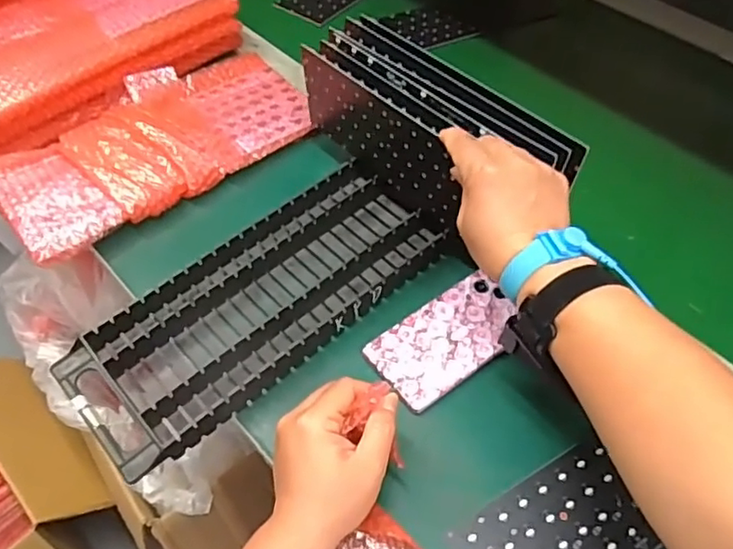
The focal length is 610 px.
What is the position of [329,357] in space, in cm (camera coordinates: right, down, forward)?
(-3.3, 7.4, 54.0)

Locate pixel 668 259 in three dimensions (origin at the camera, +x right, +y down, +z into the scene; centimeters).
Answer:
(29.0, -1.3, 59.7)

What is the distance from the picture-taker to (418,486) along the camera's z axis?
0.474 m

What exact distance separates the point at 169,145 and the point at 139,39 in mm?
164

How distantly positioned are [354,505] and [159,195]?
1.231 feet

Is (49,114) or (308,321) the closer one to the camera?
(308,321)

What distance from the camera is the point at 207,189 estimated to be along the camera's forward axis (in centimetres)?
65.1

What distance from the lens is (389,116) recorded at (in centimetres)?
55.2

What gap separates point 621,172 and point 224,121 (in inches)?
17.40

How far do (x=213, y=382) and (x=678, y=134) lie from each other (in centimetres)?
66.9

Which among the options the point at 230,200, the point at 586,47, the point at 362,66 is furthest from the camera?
the point at 586,47

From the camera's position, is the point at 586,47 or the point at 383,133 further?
the point at 586,47

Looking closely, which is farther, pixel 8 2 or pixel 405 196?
pixel 8 2

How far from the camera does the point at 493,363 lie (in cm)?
52.7

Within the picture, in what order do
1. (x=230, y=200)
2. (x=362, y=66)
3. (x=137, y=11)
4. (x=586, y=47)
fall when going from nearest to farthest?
1. (x=362, y=66)
2. (x=230, y=200)
3. (x=137, y=11)
4. (x=586, y=47)

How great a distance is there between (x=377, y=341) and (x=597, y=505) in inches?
8.42

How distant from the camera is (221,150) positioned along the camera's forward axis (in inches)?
26.40

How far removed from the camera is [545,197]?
440mm

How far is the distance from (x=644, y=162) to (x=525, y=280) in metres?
0.358

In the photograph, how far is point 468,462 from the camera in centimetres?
48.6

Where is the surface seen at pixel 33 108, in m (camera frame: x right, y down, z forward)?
(-0.359, -0.179, 0.662)

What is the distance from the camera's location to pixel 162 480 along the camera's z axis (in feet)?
2.870

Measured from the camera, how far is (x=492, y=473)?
480 millimetres
